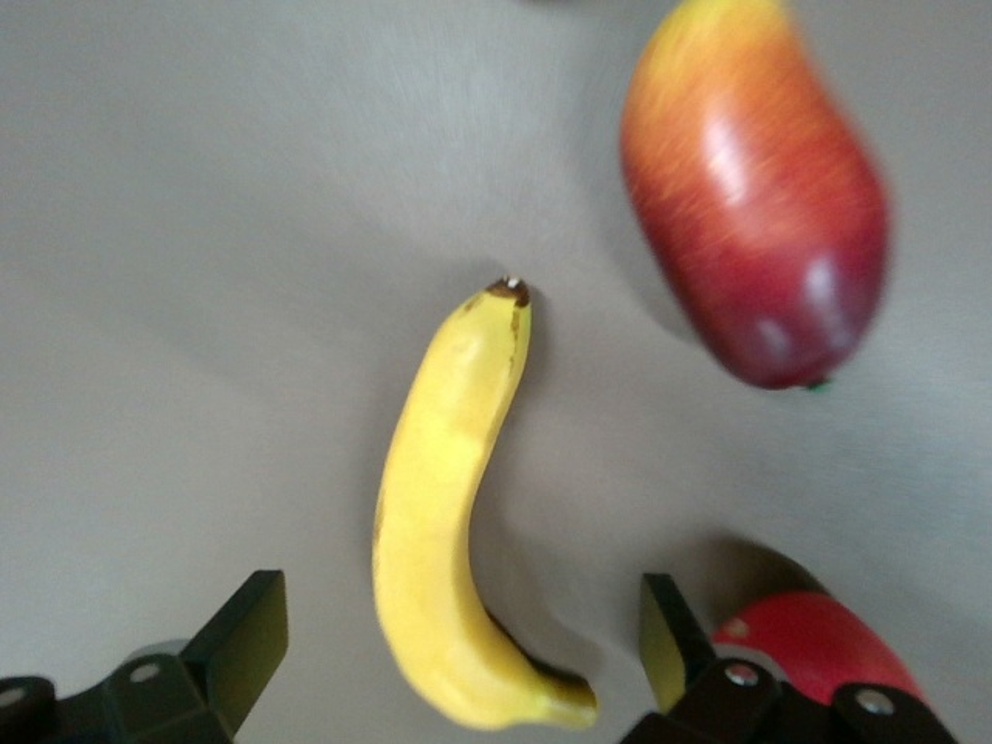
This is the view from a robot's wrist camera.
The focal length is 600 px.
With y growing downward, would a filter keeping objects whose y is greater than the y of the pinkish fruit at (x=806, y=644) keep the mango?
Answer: No
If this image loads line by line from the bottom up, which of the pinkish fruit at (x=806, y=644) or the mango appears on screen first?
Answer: The pinkish fruit
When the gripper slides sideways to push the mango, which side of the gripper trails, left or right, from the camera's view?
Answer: Left
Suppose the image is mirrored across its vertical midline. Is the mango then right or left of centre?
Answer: Left
